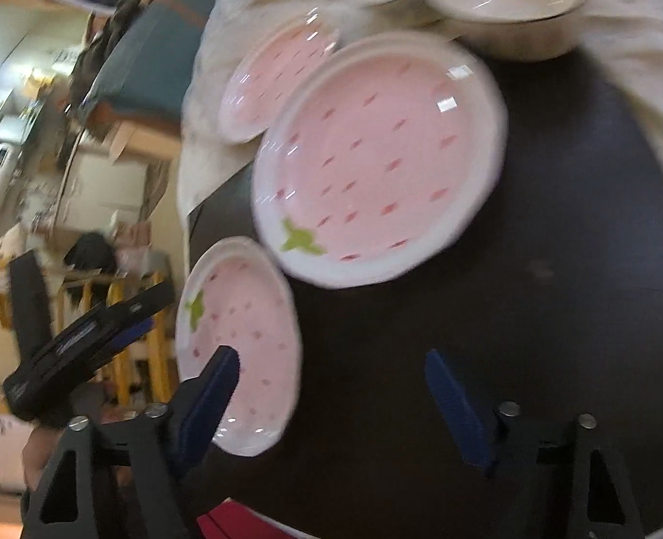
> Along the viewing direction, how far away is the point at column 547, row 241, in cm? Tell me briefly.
I'd say 12.9 centimeters.
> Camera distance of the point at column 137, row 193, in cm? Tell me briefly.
That's 215.5 centimeters.
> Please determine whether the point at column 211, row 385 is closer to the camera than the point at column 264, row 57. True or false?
True
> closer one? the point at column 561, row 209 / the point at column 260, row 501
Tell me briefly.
the point at column 561, row 209
